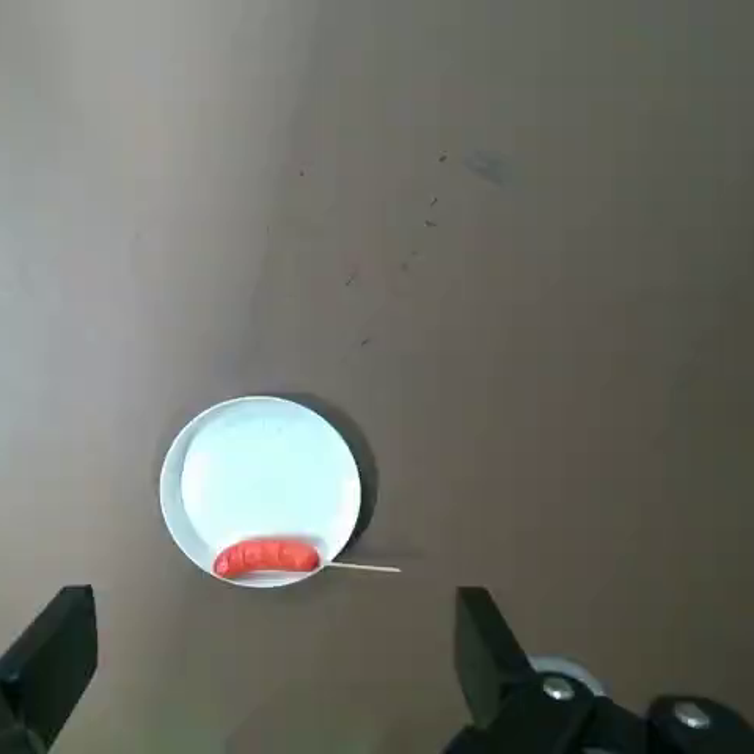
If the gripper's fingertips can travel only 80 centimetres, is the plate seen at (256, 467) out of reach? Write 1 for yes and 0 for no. 0
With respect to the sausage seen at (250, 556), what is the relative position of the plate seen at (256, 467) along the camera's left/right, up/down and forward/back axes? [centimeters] right: 0.5 / up: 8.1 / forward: 1.0
